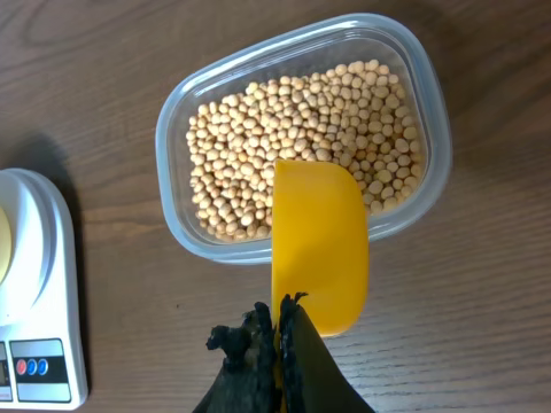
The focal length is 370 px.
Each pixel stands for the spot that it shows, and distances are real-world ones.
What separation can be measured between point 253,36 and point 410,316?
0.784 feet

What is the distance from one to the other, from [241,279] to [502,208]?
17.8cm

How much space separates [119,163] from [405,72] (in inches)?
9.94

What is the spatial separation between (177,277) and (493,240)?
8.87 inches

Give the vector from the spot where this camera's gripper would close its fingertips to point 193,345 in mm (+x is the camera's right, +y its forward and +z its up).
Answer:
(-61, 194, -74)

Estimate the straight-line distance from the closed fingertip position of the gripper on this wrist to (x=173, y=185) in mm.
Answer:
152

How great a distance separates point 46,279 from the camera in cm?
31.4

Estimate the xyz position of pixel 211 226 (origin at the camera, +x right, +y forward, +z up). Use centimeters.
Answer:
(-3.9, 22.5, -1.2)

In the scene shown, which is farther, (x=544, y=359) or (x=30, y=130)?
(x=30, y=130)

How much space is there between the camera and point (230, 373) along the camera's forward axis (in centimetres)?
6.8

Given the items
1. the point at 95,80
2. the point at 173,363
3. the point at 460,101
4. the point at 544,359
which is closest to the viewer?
the point at 544,359

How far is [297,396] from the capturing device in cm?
6.1

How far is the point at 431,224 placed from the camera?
0.238m

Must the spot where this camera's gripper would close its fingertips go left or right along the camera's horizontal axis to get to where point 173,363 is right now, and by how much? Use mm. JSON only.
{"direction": "left", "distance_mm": 78}

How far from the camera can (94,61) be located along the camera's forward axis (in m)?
0.358

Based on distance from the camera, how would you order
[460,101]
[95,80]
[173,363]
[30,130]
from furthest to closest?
[30,130] > [95,80] > [173,363] > [460,101]

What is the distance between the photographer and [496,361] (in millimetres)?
218

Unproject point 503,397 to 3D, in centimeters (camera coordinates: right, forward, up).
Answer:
(13.0, 21.5, -10.9)

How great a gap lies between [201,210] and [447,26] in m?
0.200

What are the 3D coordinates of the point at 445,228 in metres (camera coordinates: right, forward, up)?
(0.106, 0.235, -0.014)

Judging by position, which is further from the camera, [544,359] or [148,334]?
[148,334]

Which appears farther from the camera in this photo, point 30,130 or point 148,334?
point 30,130

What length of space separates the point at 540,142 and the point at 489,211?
0.049 meters

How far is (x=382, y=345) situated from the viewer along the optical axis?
241 mm

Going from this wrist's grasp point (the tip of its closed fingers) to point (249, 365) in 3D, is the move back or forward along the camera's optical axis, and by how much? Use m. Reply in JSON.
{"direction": "back", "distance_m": 0.023}

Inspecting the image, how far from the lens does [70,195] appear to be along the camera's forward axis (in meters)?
0.350

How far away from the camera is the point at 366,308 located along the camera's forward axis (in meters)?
0.247
